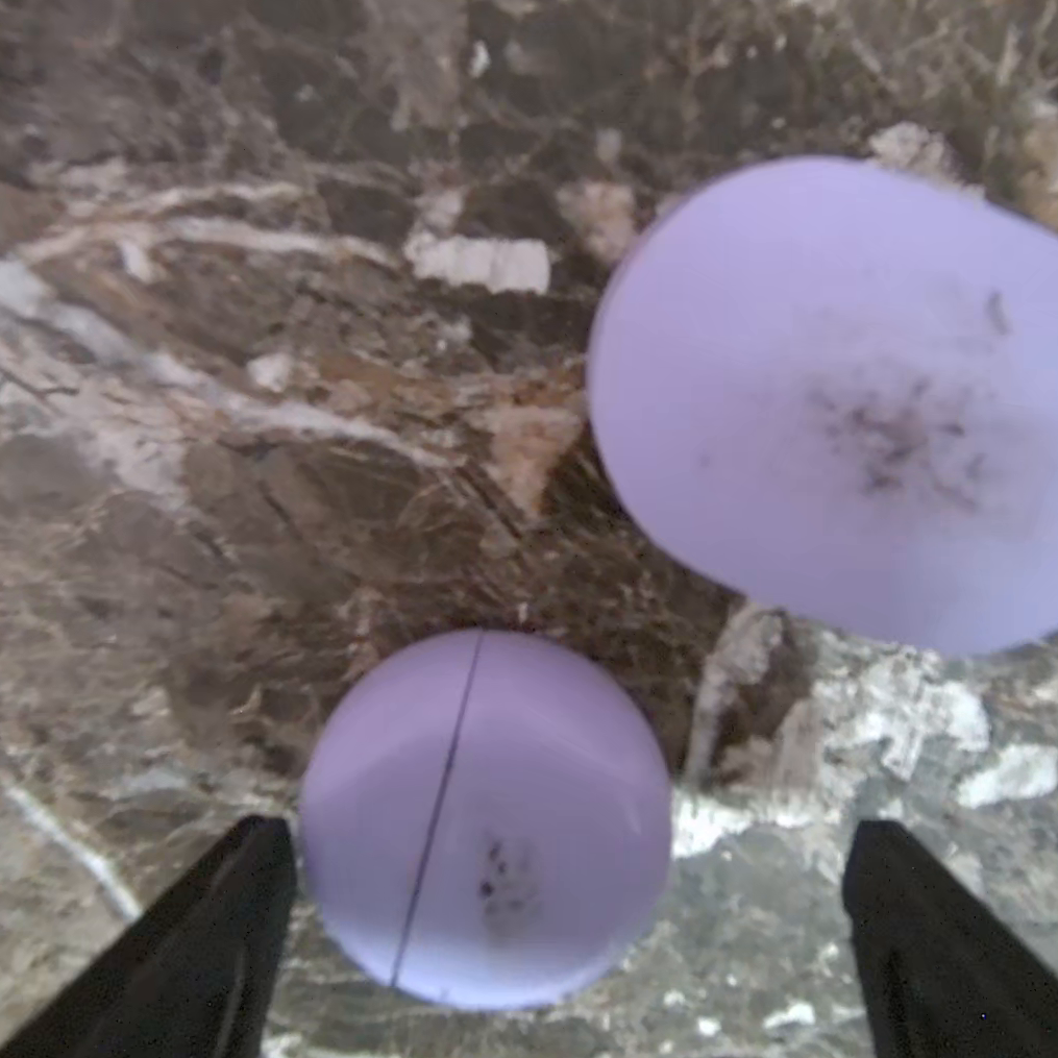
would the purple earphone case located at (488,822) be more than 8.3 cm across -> no
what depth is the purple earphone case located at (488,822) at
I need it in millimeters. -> Depth: 85 mm.
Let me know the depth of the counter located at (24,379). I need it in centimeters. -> It's roughly 9.3 cm from the lens.
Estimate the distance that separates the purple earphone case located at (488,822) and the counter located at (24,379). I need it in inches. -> The distance is about 3.2 in.
